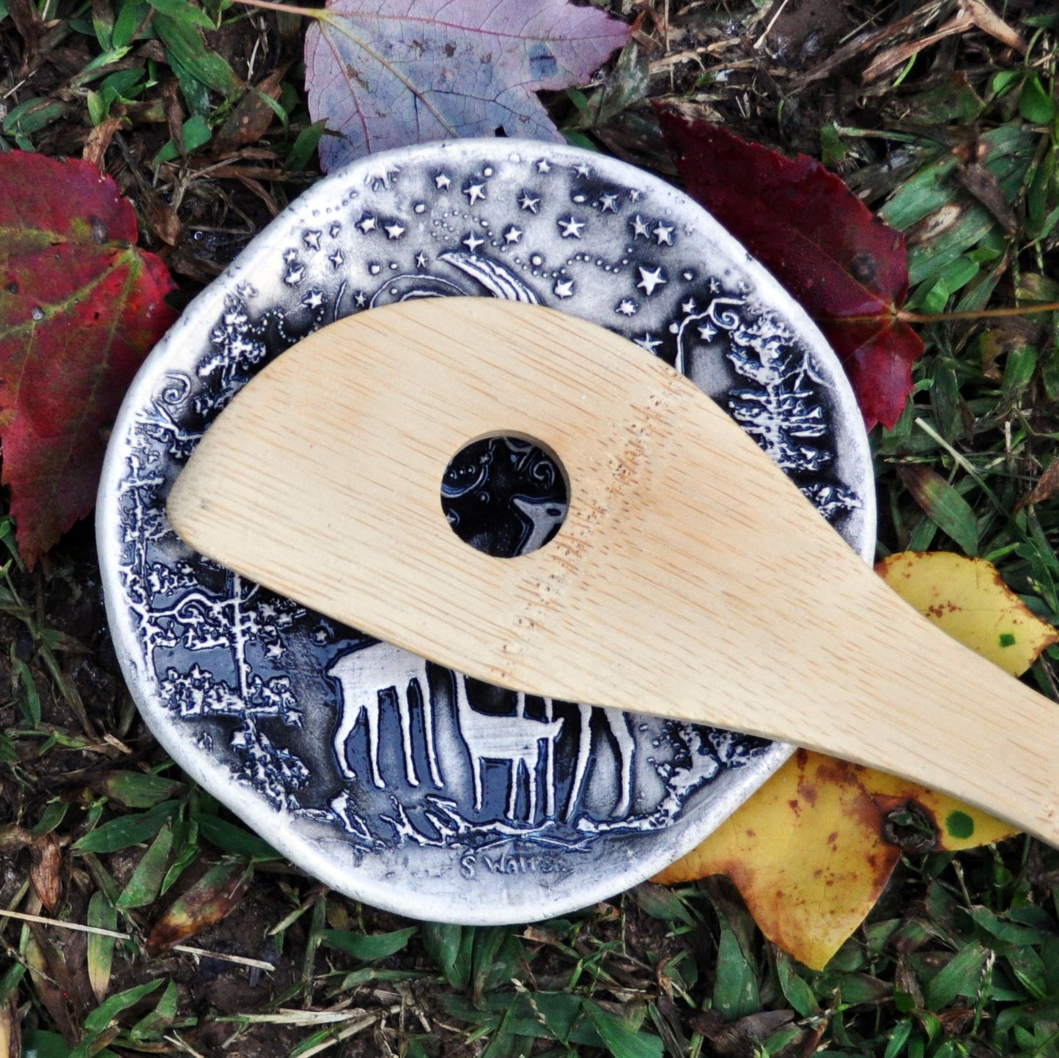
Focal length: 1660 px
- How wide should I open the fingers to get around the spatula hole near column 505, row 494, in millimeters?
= 20
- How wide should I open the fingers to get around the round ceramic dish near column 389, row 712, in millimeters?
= 121
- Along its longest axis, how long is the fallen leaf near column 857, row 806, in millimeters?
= 67
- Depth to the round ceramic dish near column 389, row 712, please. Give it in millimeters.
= 264
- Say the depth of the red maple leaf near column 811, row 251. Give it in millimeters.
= 261
